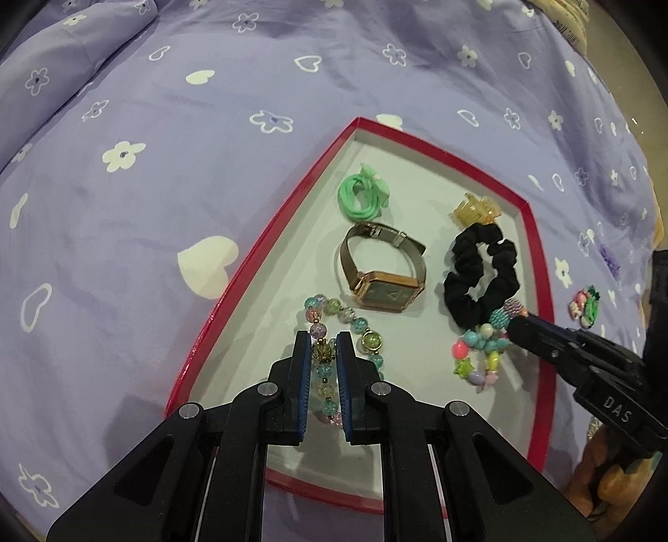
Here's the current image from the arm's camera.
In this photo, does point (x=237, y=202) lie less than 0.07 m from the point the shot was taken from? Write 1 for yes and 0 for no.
0
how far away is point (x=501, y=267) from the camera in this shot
0.158 m
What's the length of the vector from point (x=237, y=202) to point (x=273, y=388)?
0.128 m
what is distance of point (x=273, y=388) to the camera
0.077 m
